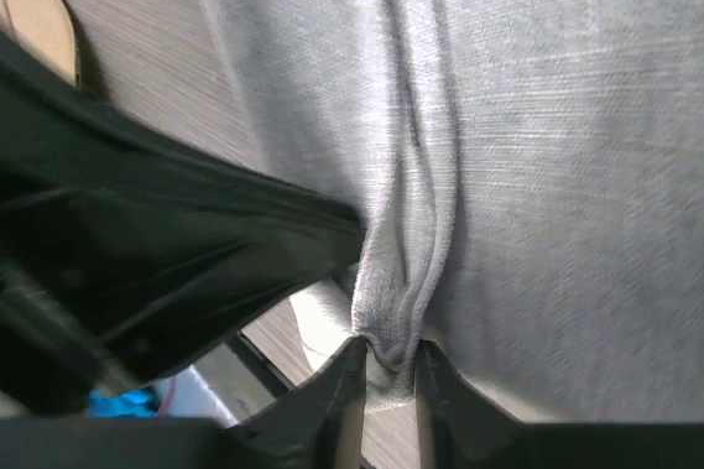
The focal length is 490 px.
Checking alignment with the tan cap @ (x=34, y=17): does the arm go left or right? Left
Would you say the cloth @ (x=562, y=162) is left or right of the gripper? Right
Tell me the along-axis distance from the gripper's tips to the tan cap @ (x=34, y=17). [centimetres] 25.3 cm
